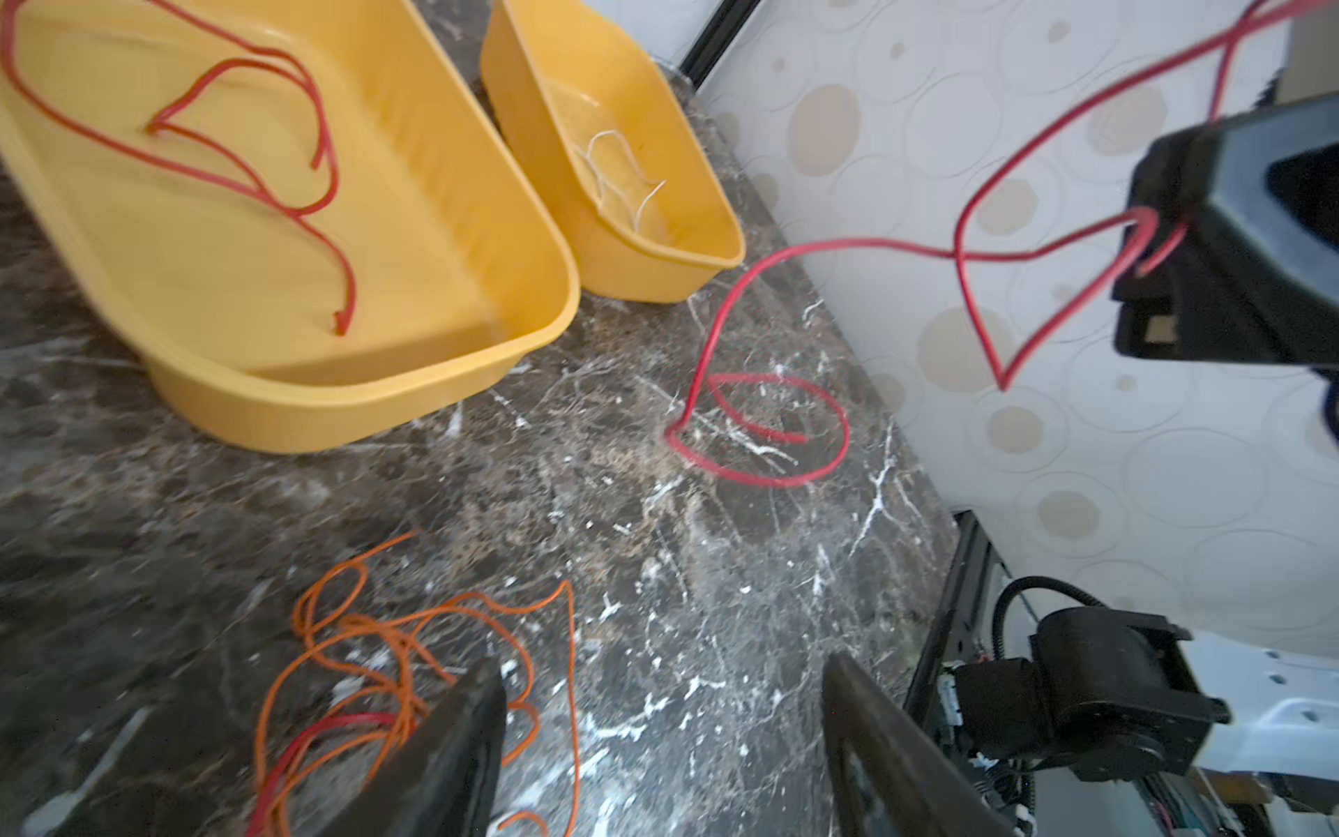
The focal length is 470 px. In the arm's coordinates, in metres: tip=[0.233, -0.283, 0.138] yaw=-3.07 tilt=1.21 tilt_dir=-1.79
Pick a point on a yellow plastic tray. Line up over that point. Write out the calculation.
Yellow plastic tray: at (202, 277)
Going straight down, the gripper lands at: (447, 740)
Gap right in the picture ~ -0.136 m
Gap up in the picture ~ 0.137 m
Picture right, in the arm's axes = (cos(yaw), sin(yaw)) = (cos(-3.07), sin(-3.07)) = (-0.997, -0.072)
Picture up, in the arm's axes = (-sin(yaw), cos(yaw)) = (0.072, -0.997)
Move = gap right * picture right + gap up * picture up = -0.136 * (-0.997, -0.072) + 0.137 * (0.072, -0.997) = (0.145, -0.127) m
New position = tip + move = (0.233, -0.283) + (0.145, -0.127) = (0.378, -0.410) m
Distance to move = sqrt(0.145**2 + (-0.127)**2) = 0.193 m
Lined up already (within 0.02 m)? 0.193 >= 0.02, so no
